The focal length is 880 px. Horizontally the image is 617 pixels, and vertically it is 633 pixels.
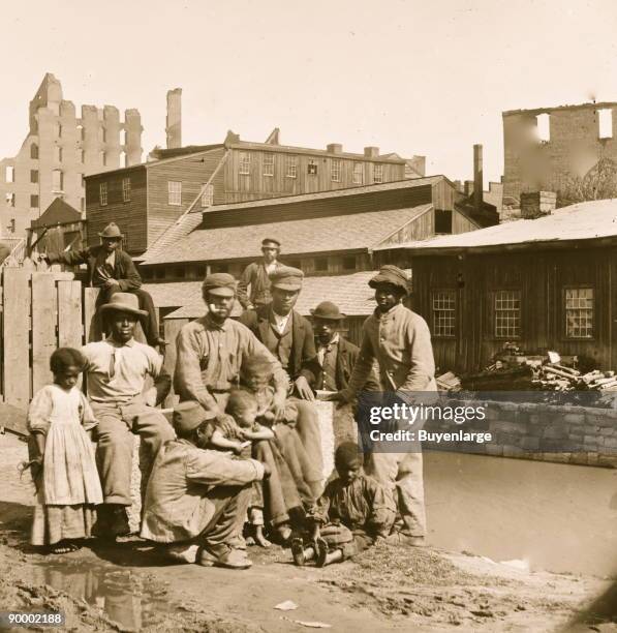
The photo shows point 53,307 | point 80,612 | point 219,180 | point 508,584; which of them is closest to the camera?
point 80,612

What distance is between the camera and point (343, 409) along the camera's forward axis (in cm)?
725

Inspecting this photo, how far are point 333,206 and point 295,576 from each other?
27.7m

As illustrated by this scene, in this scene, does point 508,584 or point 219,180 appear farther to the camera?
point 219,180

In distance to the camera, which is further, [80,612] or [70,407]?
[70,407]

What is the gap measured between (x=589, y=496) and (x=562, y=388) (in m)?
5.88

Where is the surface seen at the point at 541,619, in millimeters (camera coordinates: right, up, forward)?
(1287, -1673, 4895)

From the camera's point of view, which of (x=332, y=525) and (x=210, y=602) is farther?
(x=332, y=525)

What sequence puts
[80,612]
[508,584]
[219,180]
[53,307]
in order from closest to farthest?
[80,612], [508,584], [53,307], [219,180]

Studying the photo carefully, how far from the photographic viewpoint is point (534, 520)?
388 inches

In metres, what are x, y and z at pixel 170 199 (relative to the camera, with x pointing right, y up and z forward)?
(-6.02, 5.10, 38.44)

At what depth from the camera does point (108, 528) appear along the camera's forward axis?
629cm

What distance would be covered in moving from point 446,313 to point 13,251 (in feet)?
55.4

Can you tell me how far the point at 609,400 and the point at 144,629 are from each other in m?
14.2

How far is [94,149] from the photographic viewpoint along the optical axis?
3806cm

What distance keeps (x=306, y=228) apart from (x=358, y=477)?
25.1 metres

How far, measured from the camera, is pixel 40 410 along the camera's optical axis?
5926mm

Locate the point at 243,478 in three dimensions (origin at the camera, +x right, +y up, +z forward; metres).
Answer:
(-0.42, -1.05, 5.75)

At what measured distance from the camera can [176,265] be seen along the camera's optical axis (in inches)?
1315

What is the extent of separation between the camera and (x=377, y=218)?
31078 mm

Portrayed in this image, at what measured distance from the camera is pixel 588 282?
20.8 meters

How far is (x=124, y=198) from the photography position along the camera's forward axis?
39125mm

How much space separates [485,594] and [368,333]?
227 centimetres
